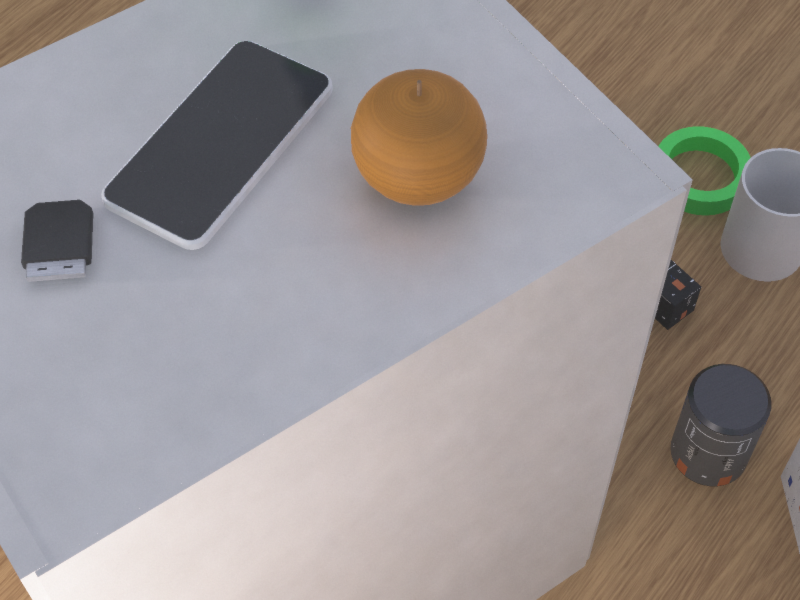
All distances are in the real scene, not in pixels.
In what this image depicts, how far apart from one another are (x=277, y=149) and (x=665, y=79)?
0.886m

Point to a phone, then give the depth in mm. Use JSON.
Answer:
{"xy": [217, 144], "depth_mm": 804}

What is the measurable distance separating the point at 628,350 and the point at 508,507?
0.536 ft

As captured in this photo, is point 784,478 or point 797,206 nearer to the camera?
point 784,478

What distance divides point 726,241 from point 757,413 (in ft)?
0.882

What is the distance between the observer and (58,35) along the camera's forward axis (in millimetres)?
1631

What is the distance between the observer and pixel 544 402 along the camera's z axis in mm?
900

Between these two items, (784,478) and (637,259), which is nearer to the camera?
(637,259)

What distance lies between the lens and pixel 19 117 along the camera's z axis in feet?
2.714

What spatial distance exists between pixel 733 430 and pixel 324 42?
0.561 metres

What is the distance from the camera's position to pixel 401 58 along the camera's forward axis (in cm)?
85.2

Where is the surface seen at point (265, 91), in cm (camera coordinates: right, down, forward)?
(-8.1, -12.6, 82.6)

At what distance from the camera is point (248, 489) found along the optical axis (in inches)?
28.81

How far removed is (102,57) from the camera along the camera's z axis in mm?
854

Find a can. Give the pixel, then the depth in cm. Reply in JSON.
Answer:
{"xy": [720, 424], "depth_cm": 121.1}

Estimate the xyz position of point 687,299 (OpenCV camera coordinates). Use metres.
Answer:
(0.287, -0.001, 1.369)

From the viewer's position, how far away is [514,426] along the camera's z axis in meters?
0.898

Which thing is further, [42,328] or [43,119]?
[43,119]

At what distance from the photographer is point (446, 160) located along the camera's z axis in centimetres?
73.9
